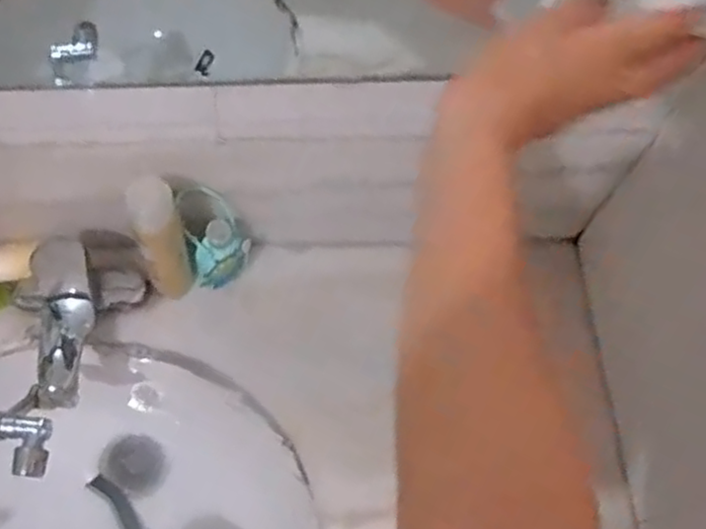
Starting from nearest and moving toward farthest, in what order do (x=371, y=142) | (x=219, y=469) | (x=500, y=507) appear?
(x=500, y=507)
(x=371, y=142)
(x=219, y=469)

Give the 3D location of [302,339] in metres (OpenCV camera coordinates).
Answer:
(-0.047, 0.067, 0.615)

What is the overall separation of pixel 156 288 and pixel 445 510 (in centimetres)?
38.7

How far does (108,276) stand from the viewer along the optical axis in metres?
0.604

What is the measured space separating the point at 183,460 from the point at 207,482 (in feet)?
0.120

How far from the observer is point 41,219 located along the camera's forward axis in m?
0.588

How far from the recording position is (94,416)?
71.0cm

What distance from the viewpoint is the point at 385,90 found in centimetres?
55.4

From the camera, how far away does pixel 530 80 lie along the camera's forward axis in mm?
363

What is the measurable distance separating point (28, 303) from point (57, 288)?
0.215 ft

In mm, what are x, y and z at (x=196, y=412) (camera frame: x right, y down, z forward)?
(-170, 160, 723)

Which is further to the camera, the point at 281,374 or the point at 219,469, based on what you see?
the point at 219,469

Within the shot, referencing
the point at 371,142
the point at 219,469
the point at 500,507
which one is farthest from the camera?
the point at 219,469

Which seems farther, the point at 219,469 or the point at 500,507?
the point at 219,469

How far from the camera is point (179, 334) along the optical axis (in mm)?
624

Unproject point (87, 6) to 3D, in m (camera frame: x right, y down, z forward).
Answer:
(-0.340, -0.328, 0.866)

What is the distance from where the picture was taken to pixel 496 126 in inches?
14.51

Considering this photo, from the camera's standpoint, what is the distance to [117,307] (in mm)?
610

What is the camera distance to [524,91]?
1.193ft

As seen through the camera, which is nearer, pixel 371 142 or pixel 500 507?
pixel 500 507

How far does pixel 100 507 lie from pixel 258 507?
0.569 feet

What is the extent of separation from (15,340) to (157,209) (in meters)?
0.212

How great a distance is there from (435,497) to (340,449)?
272 mm
